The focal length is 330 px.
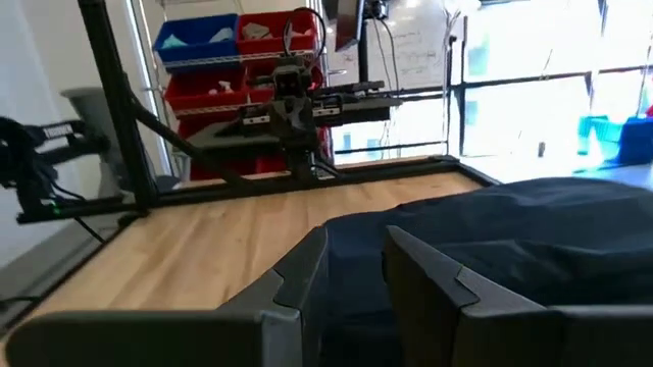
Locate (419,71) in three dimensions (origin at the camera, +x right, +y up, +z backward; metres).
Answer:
(0.898, 1.099, -3.207)

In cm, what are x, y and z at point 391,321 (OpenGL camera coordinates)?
(4.8, -10.3, -24.8)

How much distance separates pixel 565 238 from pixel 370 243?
18.5 cm

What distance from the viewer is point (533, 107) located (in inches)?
136.34

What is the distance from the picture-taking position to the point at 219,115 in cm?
246.3

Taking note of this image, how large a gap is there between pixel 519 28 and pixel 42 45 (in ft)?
14.311

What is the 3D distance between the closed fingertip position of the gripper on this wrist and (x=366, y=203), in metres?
0.566

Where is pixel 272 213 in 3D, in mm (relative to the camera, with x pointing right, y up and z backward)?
(-109, -58, -667)

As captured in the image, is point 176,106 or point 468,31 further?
point 468,31

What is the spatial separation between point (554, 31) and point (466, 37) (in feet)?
3.168

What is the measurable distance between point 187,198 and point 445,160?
635 mm

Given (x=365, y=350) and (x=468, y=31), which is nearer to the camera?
(x=365, y=350)

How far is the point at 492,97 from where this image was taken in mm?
3388

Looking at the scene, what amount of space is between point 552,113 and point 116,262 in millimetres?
4147

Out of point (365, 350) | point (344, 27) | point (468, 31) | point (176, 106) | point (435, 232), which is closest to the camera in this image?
point (365, 350)

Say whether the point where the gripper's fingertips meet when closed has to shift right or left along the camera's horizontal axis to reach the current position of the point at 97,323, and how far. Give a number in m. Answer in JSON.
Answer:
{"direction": "left", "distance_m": 0.035}

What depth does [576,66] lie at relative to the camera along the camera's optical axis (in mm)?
3469

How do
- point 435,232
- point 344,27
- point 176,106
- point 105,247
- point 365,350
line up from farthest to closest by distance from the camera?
point 176,106
point 344,27
point 105,247
point 435,232
point 365,350

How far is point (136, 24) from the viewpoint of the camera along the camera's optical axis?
2706 millimetres

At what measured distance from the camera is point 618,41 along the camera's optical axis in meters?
3.442

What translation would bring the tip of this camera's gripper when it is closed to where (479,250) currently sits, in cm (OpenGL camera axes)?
(11.5, -3.6, -16.4)

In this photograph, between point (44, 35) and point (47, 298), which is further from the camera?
point (44, 35)

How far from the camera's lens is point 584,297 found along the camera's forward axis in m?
0.234

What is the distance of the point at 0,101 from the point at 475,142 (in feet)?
13.608

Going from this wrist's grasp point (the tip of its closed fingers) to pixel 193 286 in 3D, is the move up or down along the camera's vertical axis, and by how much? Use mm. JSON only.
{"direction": "down", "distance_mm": 118}

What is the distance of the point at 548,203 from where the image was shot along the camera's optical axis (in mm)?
360

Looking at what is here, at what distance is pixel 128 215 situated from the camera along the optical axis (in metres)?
0.725
